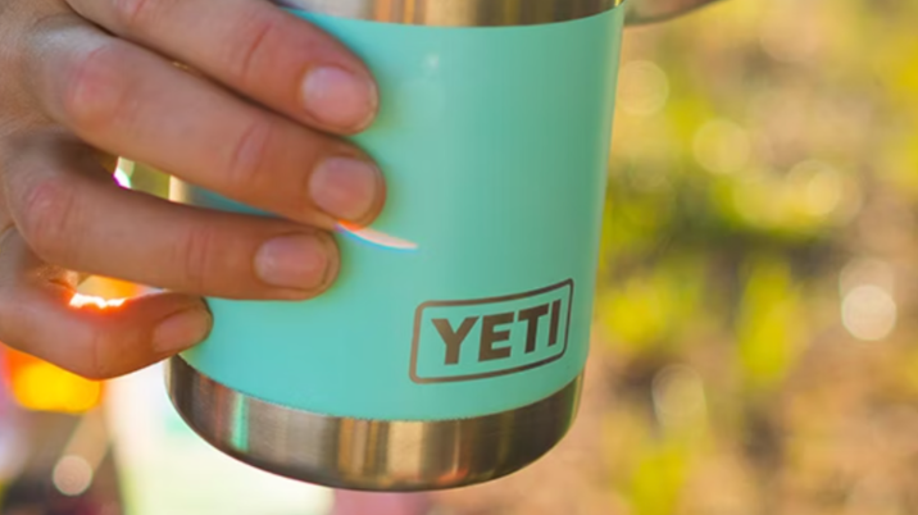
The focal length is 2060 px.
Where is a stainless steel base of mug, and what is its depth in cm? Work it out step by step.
Location: (368, 437)
Edge pixels: (186, 422), (553, 447)
Size in the image = sqrt((553 - 186)^2 + (447 - 422)^2) = 368 px
True size: about 7.3 cm
Depth = focal length * true size / size in the image = 2060 * 7.3 / 368 = 40.9 cm
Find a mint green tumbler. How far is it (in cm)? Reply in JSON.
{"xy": [454, 171], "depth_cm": 39.6}
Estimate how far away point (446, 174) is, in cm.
39.6
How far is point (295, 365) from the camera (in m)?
0.410
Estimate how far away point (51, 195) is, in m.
0.426
